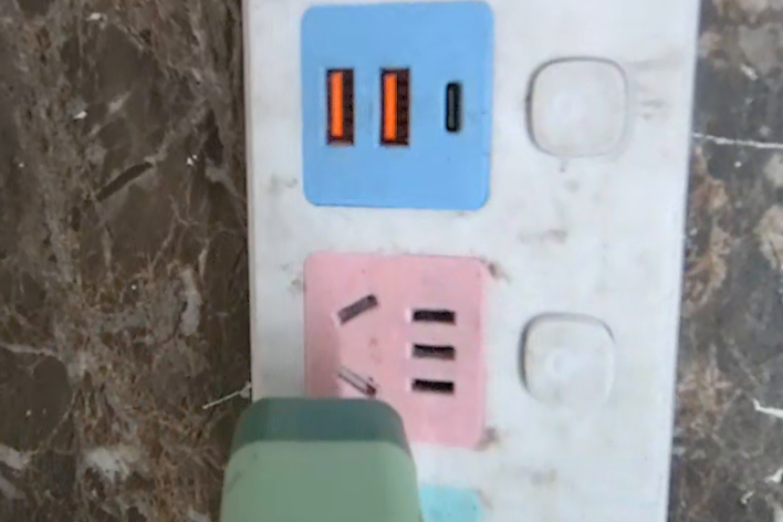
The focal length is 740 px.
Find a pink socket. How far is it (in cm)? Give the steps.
Location: (395, 330)
Edge pixels: (306, 346), (484, 352)
Apparent size = sqrt((484 - 306)^2 + (352 - 346)^2) = 178 px
Actual size ≈ 3.3 cm
Distance = focal length * actual size / apparent size = 740 * 3.3 / 178 = 13.7 cm
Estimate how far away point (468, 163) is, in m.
0.131
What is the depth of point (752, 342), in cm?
15.3
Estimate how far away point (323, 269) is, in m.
0.139
